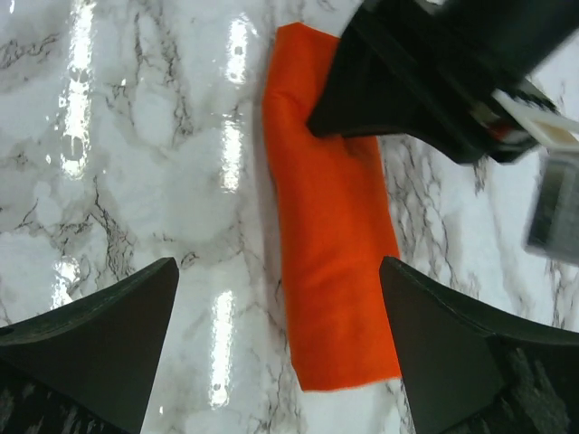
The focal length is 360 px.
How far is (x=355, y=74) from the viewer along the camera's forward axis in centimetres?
20.7

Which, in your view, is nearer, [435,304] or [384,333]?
[435,304]

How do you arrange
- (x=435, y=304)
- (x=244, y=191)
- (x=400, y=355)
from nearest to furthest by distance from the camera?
(x=435, y=304) → (x=400, y=355) → (x=244, y=191)

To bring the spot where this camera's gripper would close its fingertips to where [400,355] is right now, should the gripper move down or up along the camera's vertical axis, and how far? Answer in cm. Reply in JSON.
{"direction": "down", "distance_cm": 2.8}

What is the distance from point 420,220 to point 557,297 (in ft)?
0.634

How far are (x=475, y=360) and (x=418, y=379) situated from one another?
0.128ft

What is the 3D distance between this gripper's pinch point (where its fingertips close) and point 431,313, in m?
0.069

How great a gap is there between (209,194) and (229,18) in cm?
12.9

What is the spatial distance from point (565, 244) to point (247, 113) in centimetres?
20.5

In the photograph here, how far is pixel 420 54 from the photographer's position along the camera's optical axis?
16.7 centimetres

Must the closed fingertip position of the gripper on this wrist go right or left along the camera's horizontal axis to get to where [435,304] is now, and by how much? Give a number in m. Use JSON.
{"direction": "right", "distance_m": 0.044}

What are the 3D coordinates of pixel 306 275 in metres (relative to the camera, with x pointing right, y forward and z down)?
(0.009, 0.221, 0.035)

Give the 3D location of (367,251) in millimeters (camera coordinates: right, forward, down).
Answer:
(48, 228, 21)

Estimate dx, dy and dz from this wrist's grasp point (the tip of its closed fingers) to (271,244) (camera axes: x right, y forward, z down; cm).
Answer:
(-0.9, 11.6, -0.1)

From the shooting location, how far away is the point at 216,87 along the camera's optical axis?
0.252m

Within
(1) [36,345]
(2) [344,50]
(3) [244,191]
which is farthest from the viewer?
(3) [244,191]

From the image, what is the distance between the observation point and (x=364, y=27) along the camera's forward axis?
0.589 feet

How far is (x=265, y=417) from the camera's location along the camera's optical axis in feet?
0.865

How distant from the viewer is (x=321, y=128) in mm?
234

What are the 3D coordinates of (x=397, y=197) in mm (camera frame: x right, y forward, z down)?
(90, 301, -18)

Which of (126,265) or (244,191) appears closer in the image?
(126,265)

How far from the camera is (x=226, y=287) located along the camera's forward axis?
25.4cm

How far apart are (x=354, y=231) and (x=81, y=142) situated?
0.183 meters

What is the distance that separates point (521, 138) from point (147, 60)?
22.7 cm

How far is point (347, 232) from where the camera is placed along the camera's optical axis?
226mm

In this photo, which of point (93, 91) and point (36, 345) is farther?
point (93, 91)

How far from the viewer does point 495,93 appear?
0.463ft
